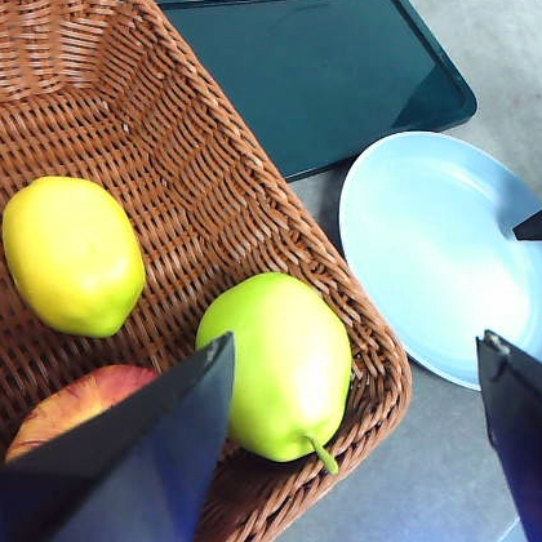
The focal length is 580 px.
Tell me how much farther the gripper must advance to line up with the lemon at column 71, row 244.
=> 0.117 m
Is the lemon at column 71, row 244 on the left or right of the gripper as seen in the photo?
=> Left
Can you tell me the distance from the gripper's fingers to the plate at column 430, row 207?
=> 0.326 m
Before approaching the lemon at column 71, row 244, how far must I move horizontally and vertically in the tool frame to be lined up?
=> Left: 0.121 m / down: 0.020 m
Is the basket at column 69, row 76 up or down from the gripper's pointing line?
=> Up
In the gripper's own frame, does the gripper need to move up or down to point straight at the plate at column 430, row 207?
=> Down
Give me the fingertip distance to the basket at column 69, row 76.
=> 0.297 m
